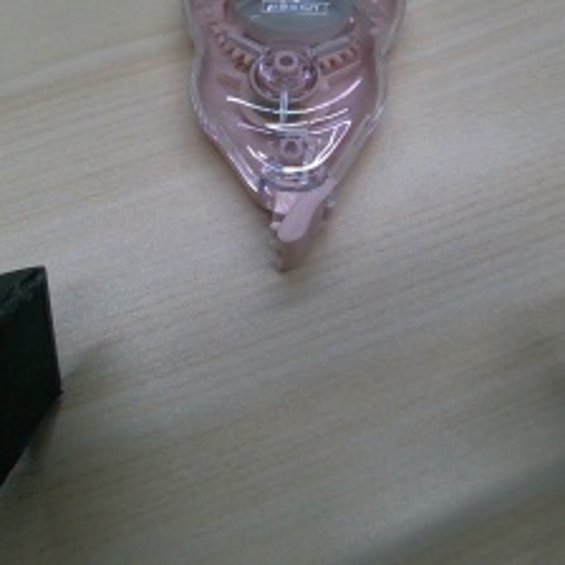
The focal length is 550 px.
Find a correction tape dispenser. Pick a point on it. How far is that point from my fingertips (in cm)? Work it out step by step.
Where the fingertips would meet: at (319, 299), depth ≈ 11.4 cm
Correction tape dispenser: at (293, 18), depth ≈ 12.1 cm
Forward = object depth − fingertip depth = 12.1 − 11.4 = 0.7 cm
Right of the fingertips ≈ -0.5 cm
Down from the fingertips ≈ -6.1 cm
Total distance = √(forward² + right² + down²) = √(0.7² + (-0.5)² + (-6.1)²) = 6.2 cm
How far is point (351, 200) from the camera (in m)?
0.115
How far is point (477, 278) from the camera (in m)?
0.107
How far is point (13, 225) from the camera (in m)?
0.113
